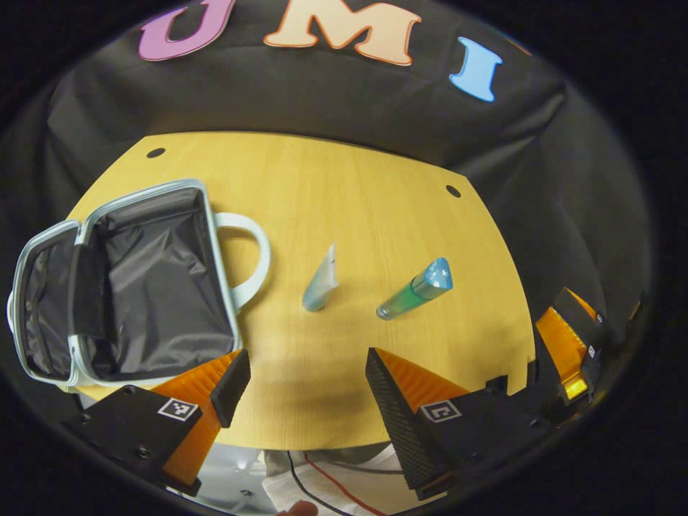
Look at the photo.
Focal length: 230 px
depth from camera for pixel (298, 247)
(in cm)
Roughly 35.6 cm from the viewpoint.
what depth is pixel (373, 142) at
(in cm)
57.0 cm or so.
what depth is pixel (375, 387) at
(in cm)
Somewhere near 11.1 cm.
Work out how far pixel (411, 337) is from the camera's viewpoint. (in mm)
It's roughly 322 mm from the lens.
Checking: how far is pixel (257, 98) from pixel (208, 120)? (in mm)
Straight line: 163 mm.
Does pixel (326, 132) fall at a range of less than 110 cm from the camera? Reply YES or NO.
YES.
